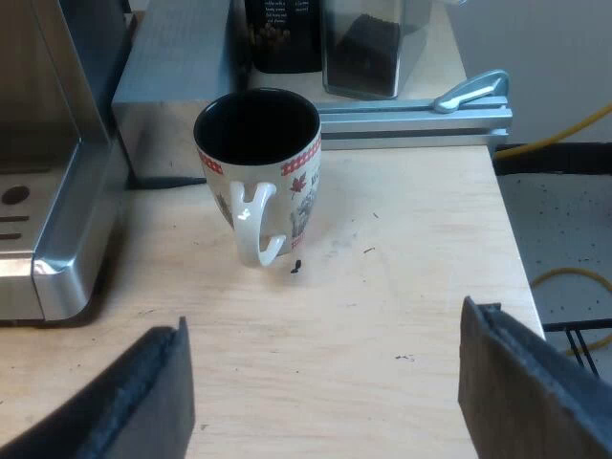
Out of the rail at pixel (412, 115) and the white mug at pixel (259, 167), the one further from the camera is the rail.
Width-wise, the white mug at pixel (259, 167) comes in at 7 centimeters.
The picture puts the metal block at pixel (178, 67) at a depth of 46 centimeters.
